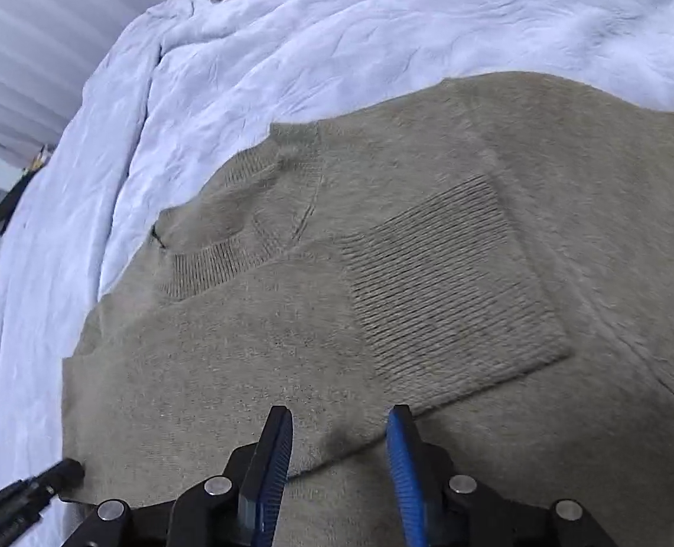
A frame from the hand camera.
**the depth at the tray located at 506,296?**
I don't see any tray in this image.

**Taking depth into account, what's the distance between the spot at pixel 308,273 and the ribbed sleeve cuff located at 453,289?**
Approximately 2.8 in.

